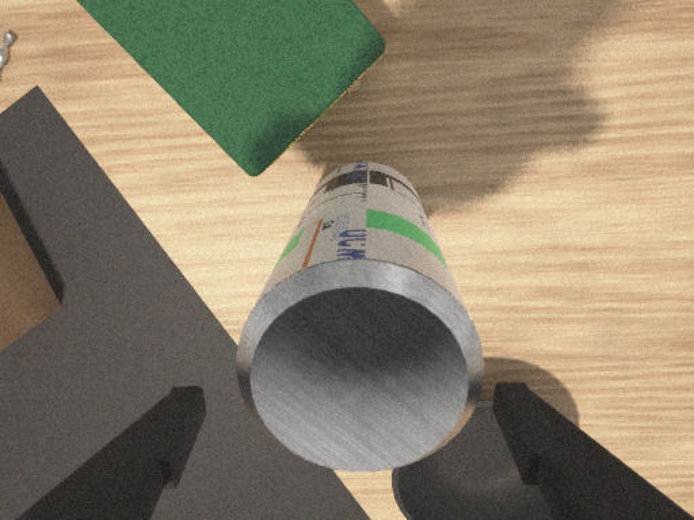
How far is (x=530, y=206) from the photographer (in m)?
0.218

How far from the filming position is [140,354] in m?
0.255

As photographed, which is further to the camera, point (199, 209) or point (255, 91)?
point (199, 209)

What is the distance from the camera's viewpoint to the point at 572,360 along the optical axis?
24.5 centimetres

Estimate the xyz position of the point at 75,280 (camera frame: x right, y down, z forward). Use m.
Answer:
(-0.139, 0.011, 0.241)

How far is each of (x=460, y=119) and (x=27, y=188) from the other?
0.670 ft

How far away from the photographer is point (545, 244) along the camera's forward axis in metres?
0.224

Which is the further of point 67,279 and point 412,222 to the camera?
point 67,279

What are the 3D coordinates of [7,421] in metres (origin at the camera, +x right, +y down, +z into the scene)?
(-0.198, 0.094, 0.275)

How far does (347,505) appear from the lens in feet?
0.938

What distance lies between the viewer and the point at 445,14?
192 mm

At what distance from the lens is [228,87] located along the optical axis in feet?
0.566

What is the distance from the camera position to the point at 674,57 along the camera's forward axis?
19.4 centimetres

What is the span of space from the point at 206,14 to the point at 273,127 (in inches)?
1.72

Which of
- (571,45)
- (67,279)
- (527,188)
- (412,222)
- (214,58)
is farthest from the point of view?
(67,279)

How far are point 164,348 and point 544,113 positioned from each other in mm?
219
